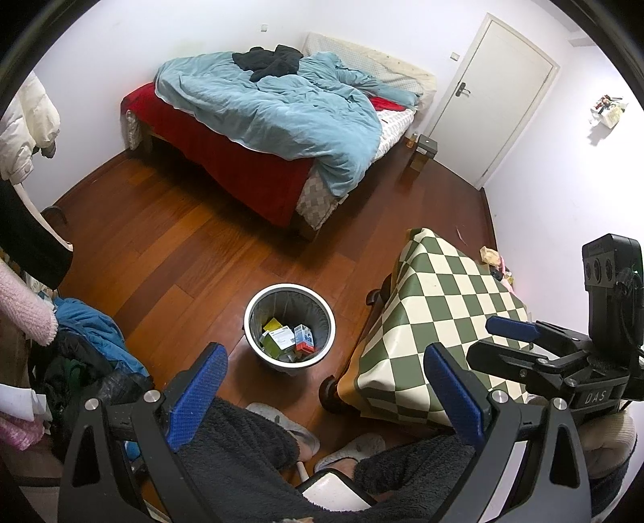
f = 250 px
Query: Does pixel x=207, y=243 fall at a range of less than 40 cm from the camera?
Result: no
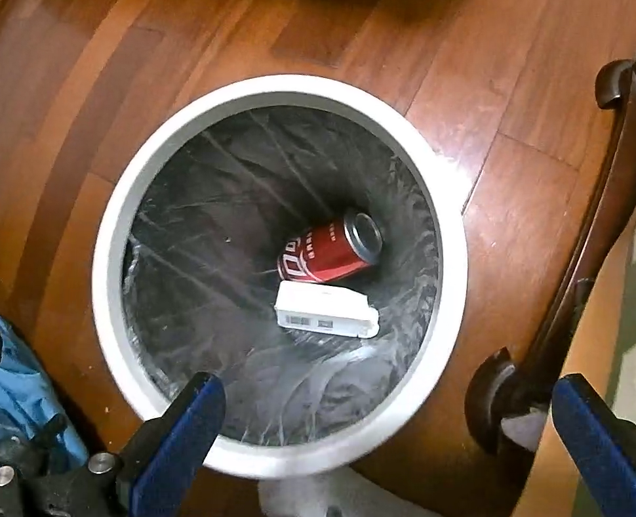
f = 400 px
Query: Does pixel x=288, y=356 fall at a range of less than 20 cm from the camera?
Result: no
